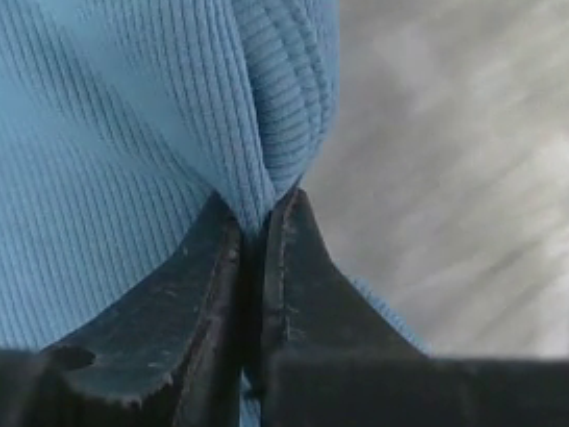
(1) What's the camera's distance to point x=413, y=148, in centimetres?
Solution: Roughly 20.6 centimetres.
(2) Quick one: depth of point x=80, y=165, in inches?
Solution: Depth: 5.9 inches.
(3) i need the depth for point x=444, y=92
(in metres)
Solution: Point x=444, y=92 sits about 0.205 metres away.
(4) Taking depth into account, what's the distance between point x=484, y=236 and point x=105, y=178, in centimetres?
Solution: Estimated: 11.3 centimetres.
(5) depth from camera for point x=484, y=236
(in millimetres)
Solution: The depth is 221 millimetres.
